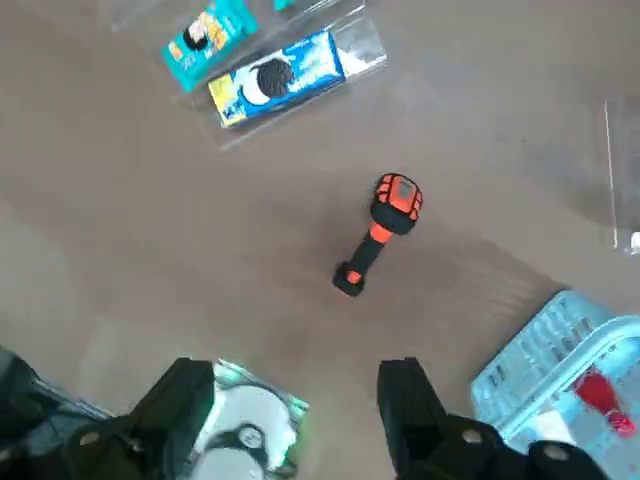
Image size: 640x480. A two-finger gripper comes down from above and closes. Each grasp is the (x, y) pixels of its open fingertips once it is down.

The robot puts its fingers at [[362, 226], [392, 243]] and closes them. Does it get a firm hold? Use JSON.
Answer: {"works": true}

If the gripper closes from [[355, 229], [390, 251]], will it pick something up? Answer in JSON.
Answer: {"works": true}

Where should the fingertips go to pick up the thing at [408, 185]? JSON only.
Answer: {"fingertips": [[360, 227], [390, 247]]}

